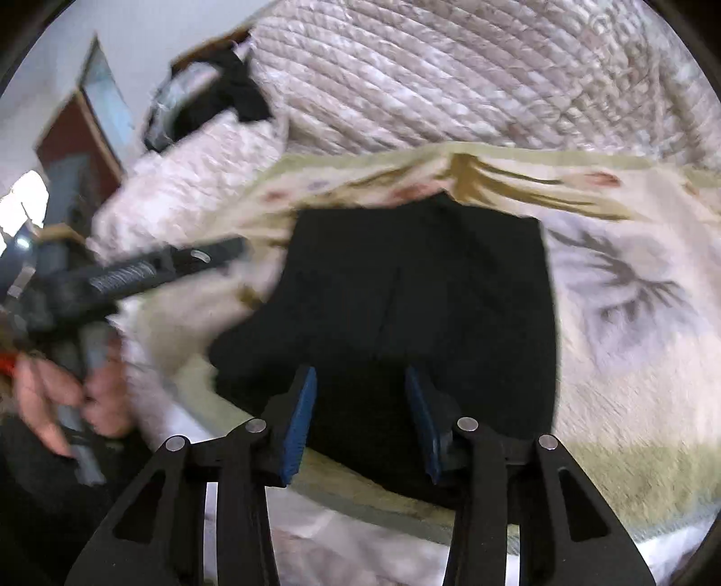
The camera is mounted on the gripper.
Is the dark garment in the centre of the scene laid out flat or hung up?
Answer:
Laid out flat
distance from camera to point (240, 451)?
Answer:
2.5 inches, roughly.
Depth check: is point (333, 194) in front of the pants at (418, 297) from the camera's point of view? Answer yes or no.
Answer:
No.
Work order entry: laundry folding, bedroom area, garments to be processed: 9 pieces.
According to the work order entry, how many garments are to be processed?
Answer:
9 pieces
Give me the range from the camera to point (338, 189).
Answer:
Roughly 14.8 inches from the viewpoint.
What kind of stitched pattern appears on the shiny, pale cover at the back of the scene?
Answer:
A quilted diamond pattern
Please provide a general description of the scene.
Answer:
A dark garment lies on a pale, floral-patterned cloth, with a shiny quilted cover behind it. Black gripper jaws with blue inner pads extend into the foreground. At the left, a blurred hand holds a black device.
